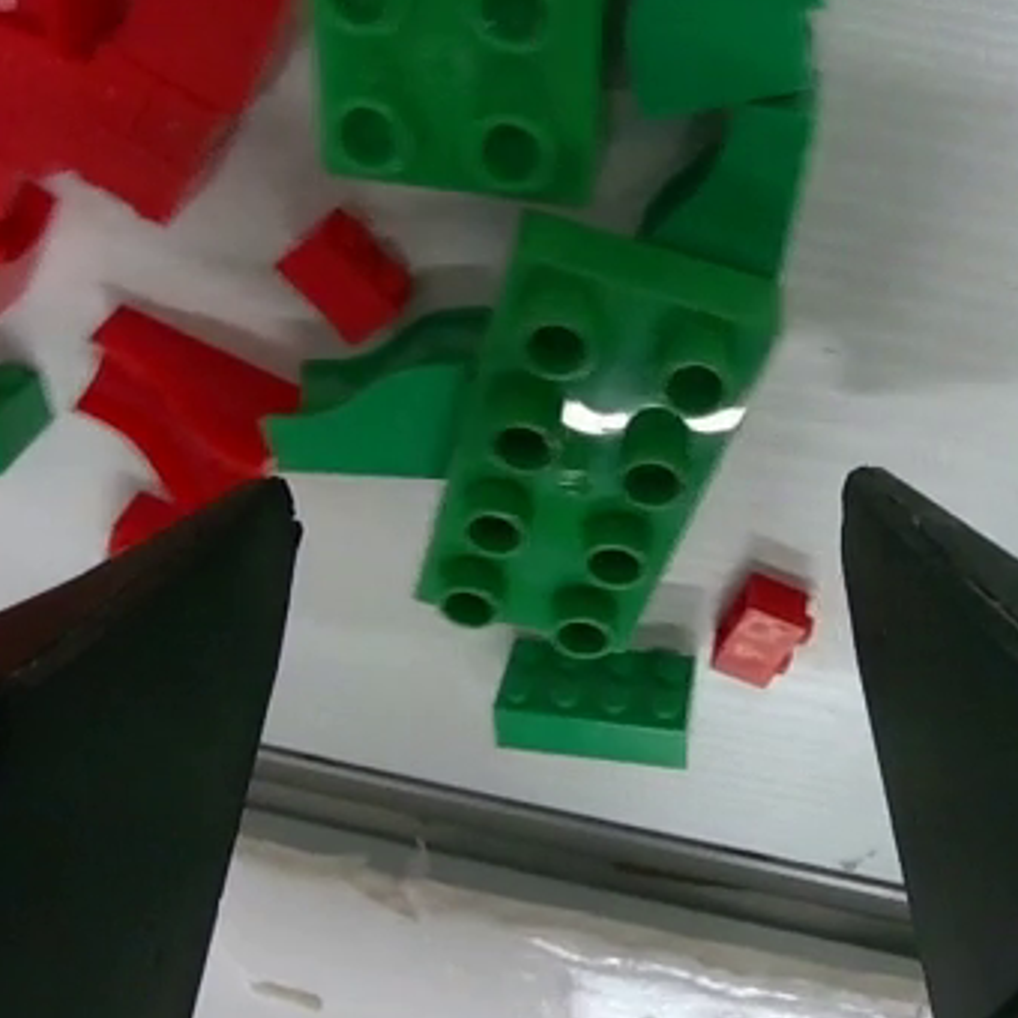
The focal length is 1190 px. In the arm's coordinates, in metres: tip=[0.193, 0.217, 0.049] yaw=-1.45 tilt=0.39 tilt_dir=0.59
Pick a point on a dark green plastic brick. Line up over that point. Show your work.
Dark green plastic brick: at (618, 708)
Going straight down, the gripper lands at: (566, 496)
Error right in the picture ≈ 0.004 m
Error up in the picture ≈ -0.054 m
Picture right, in the arm's axes = (cos(yaw), sin(yaw)) = (cos(-1.45), sin(-1.45)) = (0.121, -0.993)
Picture up, in the arm's axes = (-sin(yaw), cos(yaw)) = (0.993, 0.121)
Move = error right × picture right + error up × picture up = 0.004 × (0.121, -0.993) + (-0.054) × (0.993, 0.121) = (-0.053, -0.011) m
New position = tip + move = (0.193, 0.217) + (-0.053, -0.011) = (0.140, 0.206) m
Distance to move = √((-0.053)² + (-0.011)²) = 0.054 m
Lined up before moving (within 0.02 m)? 0.054 ≥ 0.02, so no
